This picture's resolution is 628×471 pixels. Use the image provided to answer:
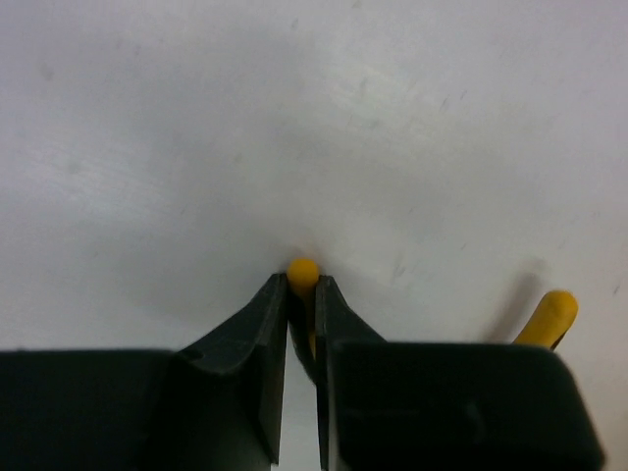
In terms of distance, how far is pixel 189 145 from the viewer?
12.7 cm

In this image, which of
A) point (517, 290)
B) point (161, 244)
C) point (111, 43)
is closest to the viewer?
point (111, 43)

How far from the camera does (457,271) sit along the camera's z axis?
0.15 m

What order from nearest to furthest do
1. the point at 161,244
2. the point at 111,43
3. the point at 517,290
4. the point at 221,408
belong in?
the point at 221,408 < the point at 111,43 < the point at 161,244 < the point at 517,290

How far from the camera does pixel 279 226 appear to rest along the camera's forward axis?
0.14m

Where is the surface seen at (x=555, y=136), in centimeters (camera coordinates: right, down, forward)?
(8.8, -3.8, 14.0)

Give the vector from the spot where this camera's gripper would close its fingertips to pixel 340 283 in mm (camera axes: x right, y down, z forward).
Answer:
(15, 0, 2)

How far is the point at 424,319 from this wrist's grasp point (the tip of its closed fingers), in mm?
55

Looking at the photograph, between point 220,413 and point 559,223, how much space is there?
15.2 centimetres

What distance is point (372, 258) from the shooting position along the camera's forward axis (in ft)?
0.49

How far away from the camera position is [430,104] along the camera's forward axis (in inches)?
5.16

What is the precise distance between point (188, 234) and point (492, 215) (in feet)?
0.38

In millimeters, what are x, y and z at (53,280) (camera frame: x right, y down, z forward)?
(-96, 14, 138)

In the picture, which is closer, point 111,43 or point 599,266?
point 111,43

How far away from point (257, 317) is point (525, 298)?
12.3 centimetres

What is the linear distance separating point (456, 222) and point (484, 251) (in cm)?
1.9

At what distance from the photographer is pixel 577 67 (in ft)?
0.43

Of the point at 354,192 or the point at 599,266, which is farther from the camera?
the point at 599,266

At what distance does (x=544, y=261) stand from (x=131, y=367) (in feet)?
0.55

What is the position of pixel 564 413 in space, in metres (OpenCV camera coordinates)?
(0.020, 0.014, 0.030)

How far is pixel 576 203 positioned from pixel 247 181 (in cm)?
12.8

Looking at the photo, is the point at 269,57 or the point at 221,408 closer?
the point at 221,408

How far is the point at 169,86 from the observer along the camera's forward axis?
120 mm

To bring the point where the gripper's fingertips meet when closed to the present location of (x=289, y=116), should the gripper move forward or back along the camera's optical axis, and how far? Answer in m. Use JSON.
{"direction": "back", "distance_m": 0.022}

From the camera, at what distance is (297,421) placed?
0.568 ft

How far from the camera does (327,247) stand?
0.14 m

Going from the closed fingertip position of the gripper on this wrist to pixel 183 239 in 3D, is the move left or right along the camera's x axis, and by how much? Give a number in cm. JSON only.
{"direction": "left", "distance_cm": 4.2}
